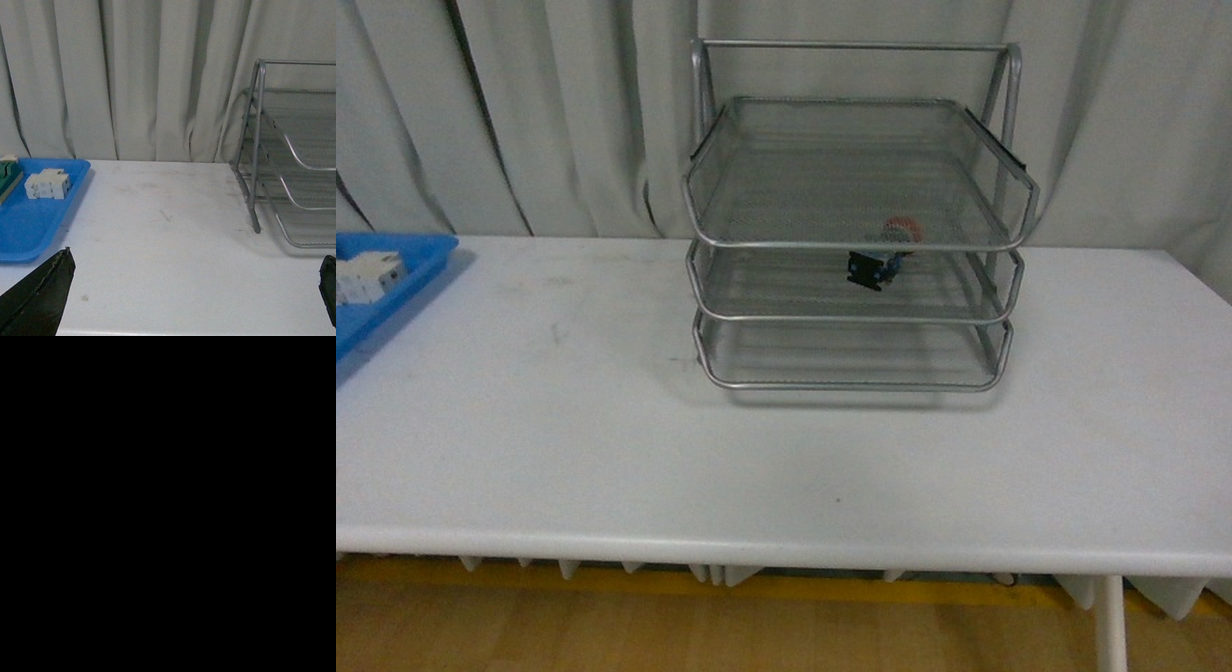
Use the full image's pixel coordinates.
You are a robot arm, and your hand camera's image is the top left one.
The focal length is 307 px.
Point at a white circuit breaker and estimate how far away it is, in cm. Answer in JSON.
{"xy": [47, 185], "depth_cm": 60.8}
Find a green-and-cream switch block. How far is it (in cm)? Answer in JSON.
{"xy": [0, 181], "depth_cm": 62.2}
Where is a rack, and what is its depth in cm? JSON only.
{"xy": [254, 146], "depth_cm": 54.1}
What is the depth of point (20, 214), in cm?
57.5
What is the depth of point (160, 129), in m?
0.709
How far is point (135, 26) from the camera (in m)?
0.596
